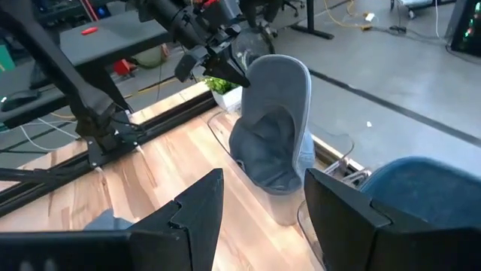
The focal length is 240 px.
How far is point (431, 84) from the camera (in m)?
1.979
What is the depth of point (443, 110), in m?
1.734
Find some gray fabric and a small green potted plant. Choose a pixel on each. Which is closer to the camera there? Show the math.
Gray fabric: pixel (271, 143), depth ≈ 42.2 cm
Small green potted plant: pixel (226, 90), depth ≈ 63.5 cm
Comparison: 42.2 < 63.5
Closer to the camera: gray fabric
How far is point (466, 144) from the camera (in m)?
1.477
